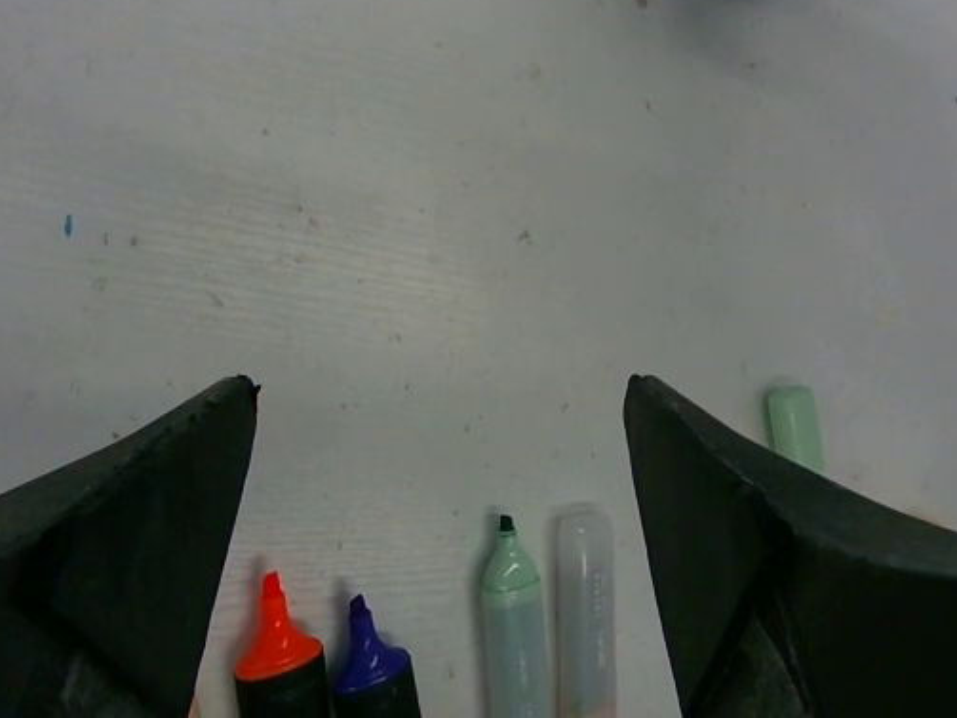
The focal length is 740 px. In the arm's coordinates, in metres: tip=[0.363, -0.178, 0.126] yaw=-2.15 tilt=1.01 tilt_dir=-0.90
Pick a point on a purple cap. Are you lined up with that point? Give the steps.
Purple cap: at (375, 661)
Where the gripper would land, going straight down: (306, 367)
Error right in the image: about 0.021 m
Error up in the image: about -0.095 m
Image right, in the arm's axes = (cos(yaw), sin(yaw)) = (cos(-2.15), sin(-2.15)) = (-0.547, -0.837)
Image up, in the arm's axes = (-sin(yaw), cos(yaw)) = (0.837, -0.547)
Move = error right * image right + error up * image up = 0.021 * (-0.547, -0.837) + (-0.095) * (0.837, -0.547) = (-0.091, 0.034) m
Target = tip + move = (0.363, -0.178) + (-0.091, 0.034) = (0.272, -0.144) m
Length of the move = sqrt((-0.091)^2 + 0.034^2) = 0.097 m
Lined up (within 0.02 m)? 0.097 >= 0.02, so no
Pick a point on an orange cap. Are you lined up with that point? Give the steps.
Orange cap: at (282, 646)
Where the gripper would land, going straight down: (306, 367)
Error right in the image: about -0.009 m
Error up in the image: about -0.085 m
Image right, in the arm's axes = (cos(yaw), sin(yaw)) = (cos(-2.15), sin(-2.15)) = (-0.547, -0.837)
Image up, in the arm's axes = (-sin(yaw), cos(yaw)) = (0.837, -0.547)
Move = error right * image right + error up * image up = -0.009 * (-0.547, -0.837) + (-0.085) * (0.837, -0.547) = (-0.066, 0.054) m
Target = tip + move = (0.363, -0.178) + (-0.066, 0.054) = (0.297, -0.124) m
Length of the move = sqrt((-0.066)^2 + 0.054^2) = 0.085 m
Lined up (within 0.02 m)? 0.085 >= 0.02, so no
